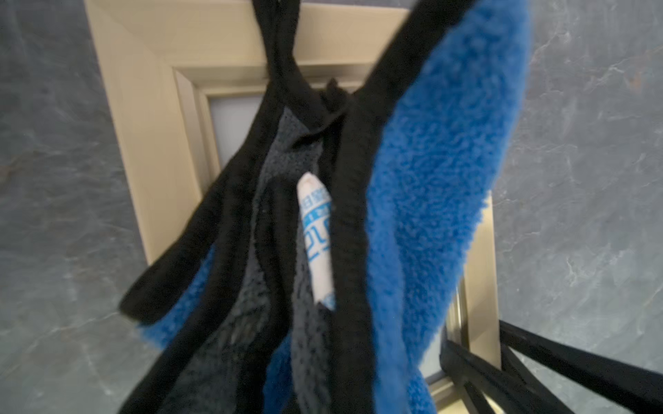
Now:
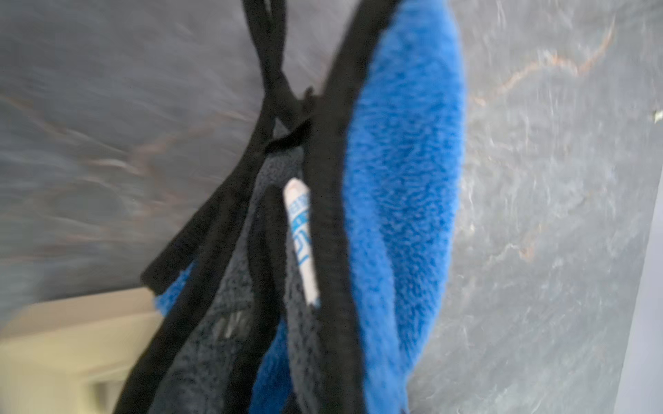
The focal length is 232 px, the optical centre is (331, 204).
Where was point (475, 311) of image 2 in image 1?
[584, 138]
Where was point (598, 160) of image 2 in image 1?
out of view
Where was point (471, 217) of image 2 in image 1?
[571, 19]
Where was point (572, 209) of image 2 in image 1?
out of view
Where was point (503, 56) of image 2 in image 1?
out of view
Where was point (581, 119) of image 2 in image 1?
out of view
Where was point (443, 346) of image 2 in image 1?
[551, 171]
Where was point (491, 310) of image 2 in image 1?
[603, 141]
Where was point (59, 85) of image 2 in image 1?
out of view
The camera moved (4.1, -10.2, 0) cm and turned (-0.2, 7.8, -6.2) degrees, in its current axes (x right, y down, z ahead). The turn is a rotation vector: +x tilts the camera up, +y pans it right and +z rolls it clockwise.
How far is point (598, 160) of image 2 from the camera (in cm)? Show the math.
Same point in image 1: out of view, so can't triangulate
Estimated depth ≈ 22.6 cm
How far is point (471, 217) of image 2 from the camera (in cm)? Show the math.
Same point in image 1: (571, 19)
Lens distortion: small, but non-square pixels can throw off triangulation
Estimated depth ≈ 16.3 cm
